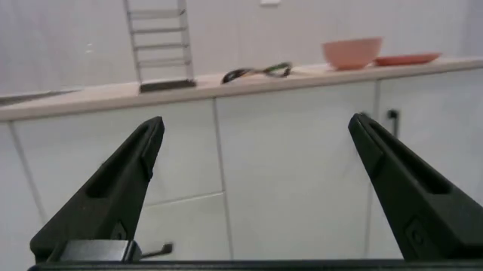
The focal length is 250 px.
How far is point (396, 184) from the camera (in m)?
0.097
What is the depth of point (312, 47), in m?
1.158
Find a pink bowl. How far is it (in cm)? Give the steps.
Pixel: (351, 53)
Edges: (325, 57), (379, 51)
Size in the image = √((379 - 325)² + (57 - 51)²) = 54 px
Real size ≈ 13.5 cm
Depth = focal length · real size / size in the image = 250 · 13.5 / 54 = 62.5 cm
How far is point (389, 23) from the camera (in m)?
1.229
